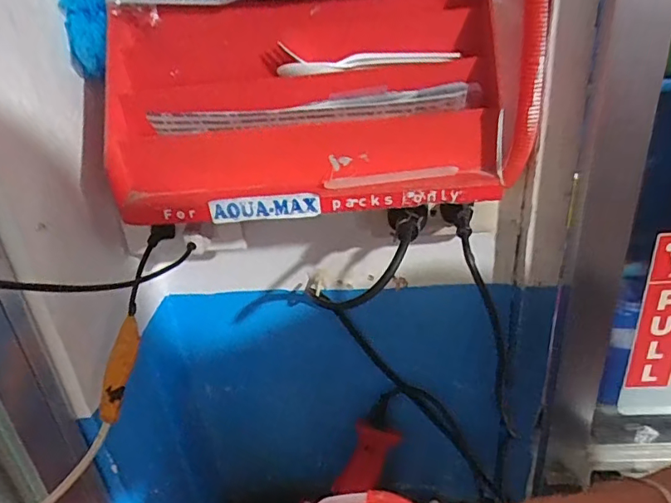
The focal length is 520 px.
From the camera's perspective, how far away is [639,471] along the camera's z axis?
64.4 cm

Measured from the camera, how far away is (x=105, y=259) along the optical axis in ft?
1.627

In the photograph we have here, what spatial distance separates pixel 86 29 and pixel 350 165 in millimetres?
251

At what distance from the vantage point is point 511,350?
2.150 feet

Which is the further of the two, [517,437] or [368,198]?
[517,437]

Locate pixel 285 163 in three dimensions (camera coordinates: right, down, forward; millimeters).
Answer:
(-41, -73, 428)

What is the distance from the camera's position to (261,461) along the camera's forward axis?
766 mm

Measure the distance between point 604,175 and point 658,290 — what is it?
5.14 inches

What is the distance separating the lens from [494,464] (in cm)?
72.4

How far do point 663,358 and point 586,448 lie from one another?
16.2 cm

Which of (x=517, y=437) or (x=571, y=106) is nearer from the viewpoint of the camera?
(x=571, y=106)

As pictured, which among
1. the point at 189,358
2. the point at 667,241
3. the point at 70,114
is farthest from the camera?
the point at 189,358

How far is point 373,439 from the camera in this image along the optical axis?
0.690 m

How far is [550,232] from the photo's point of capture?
543 millimetres

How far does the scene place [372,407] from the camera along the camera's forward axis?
0.708 meters

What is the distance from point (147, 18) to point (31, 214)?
0.185m

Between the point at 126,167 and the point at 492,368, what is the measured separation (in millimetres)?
498

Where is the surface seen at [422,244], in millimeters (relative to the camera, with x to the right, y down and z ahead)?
(96, -8, 579)

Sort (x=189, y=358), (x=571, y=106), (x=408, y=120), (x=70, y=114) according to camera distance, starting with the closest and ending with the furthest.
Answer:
(x=408, y=120), (x=70, y=114), (x=571, y=106), (x=189, y=358)

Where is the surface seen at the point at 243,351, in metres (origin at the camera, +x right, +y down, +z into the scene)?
(-0.120, 0.130, 0.680)

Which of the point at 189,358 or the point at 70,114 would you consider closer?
the point at 70,114

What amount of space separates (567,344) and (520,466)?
19.9cm

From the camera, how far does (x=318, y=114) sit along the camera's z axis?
388mm
